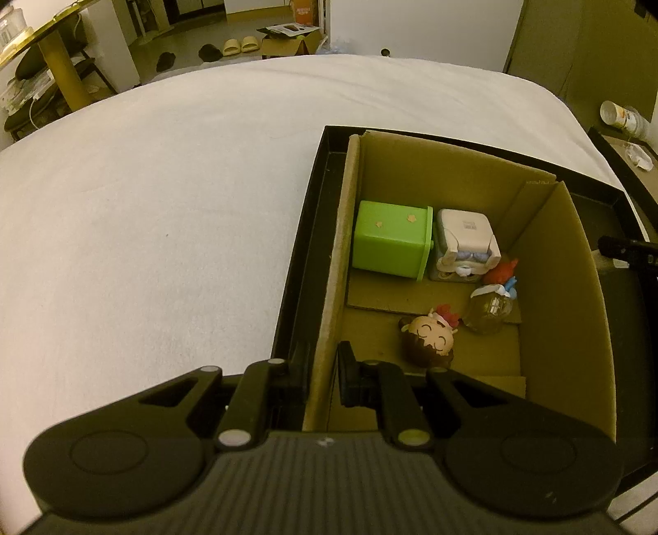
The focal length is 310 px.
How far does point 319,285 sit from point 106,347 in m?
0.198

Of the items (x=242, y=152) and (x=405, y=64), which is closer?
(x=242, y=152)

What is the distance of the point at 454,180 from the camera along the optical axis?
0.614 ft

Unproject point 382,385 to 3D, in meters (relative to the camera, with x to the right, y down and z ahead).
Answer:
(0.017, 0.032, 0.084)

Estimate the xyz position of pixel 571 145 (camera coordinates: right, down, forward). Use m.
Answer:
(0.385, -0.199, 0.325)

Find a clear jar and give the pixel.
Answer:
(489,311)

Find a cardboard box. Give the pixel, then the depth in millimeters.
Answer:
(583,313), 131 millimeters

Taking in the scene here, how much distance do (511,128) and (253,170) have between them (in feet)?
1.164

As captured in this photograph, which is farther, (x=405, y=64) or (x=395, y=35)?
(x=395, y=35)

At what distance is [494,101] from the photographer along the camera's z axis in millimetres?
369

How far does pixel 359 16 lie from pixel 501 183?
1372mm

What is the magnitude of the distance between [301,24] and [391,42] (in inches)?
18.06

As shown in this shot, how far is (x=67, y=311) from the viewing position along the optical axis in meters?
0.236

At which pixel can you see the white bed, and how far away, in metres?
(165, 206), 0.288 metres

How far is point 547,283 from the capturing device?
0.170 meters

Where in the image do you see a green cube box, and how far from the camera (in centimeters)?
[390, 243], 18.4 centimeters

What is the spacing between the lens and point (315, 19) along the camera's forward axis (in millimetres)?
1395

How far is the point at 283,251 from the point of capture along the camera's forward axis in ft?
0.835

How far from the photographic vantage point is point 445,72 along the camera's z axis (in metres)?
0.408

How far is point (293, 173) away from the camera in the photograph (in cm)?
29.8

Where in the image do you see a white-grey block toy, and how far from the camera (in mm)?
(464, 243), 189 mm

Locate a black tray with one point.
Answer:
(304,231)

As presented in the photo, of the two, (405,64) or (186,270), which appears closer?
(186,270)
